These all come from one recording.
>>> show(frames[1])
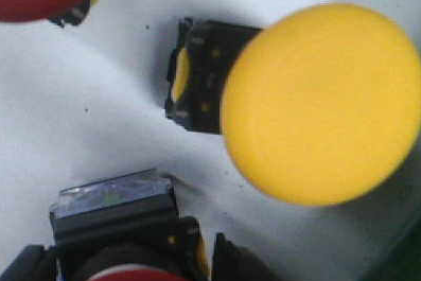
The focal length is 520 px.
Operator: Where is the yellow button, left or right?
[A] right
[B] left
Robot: [A]
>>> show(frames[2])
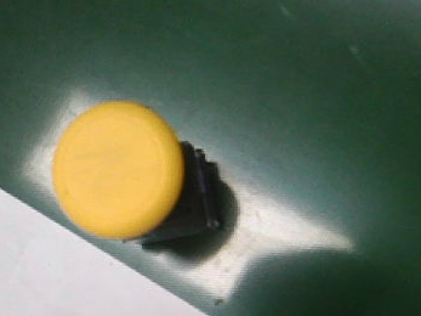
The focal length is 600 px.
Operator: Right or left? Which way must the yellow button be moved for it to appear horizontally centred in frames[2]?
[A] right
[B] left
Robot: [A]
